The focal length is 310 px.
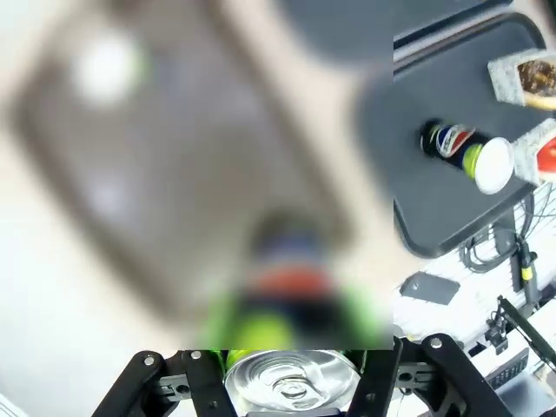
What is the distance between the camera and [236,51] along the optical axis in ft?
0.932

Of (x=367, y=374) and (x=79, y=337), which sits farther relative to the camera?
(x=79, y=337)

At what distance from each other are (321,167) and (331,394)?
278 millimetres

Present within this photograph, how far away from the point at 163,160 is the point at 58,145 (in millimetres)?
140

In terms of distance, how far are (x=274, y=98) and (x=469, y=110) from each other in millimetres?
245

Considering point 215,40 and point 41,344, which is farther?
point 41,344

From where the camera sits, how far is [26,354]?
450 millimetres

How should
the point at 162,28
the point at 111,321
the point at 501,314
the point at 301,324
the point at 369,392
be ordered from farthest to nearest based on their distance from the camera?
1. the point at 501,314
2. the point at 111,321
3. the point at 162,28
4. the point at 301,324
5. the point at 369,392

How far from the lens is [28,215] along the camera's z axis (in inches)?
13.00

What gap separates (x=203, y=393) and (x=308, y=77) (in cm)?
30.6

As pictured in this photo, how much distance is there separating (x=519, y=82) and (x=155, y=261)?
50.1cm

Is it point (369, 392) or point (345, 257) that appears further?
point (345, 257)

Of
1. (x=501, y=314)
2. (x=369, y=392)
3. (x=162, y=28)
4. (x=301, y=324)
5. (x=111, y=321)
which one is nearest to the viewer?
(x=369, y=392)

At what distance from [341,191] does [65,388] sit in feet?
2.278

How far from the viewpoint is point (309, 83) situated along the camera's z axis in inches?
12.09

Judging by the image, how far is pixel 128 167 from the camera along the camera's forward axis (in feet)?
1.057

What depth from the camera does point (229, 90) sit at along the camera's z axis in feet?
0.987

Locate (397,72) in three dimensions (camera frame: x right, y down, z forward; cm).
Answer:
(12.6, -17.0, 30.7)

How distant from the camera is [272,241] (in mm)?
383

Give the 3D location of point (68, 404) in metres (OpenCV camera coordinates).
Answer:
(-0.517, 0.431, 0.535)

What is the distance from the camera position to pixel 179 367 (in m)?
0.094

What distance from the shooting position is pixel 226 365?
9.9cm

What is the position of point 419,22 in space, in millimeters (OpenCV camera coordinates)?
(153, -229, 281)
